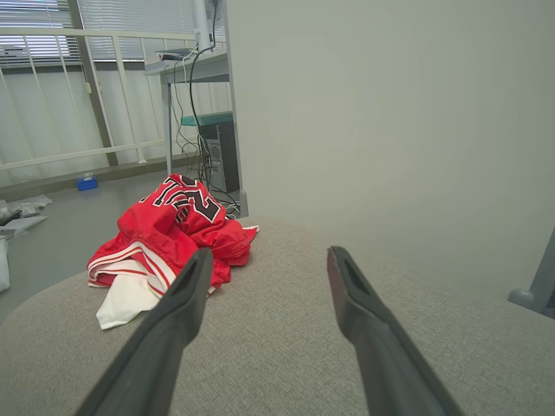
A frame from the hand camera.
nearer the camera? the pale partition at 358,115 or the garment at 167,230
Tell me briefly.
The garment is nearer the lens.
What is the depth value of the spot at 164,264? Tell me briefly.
33.2 centimetres, roughly.
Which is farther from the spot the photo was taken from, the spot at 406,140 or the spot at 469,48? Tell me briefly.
The spot at 406,140 is further away.
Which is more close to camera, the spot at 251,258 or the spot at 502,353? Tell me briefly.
The nearer one is the spot at 502,353.
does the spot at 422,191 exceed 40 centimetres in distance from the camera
yes
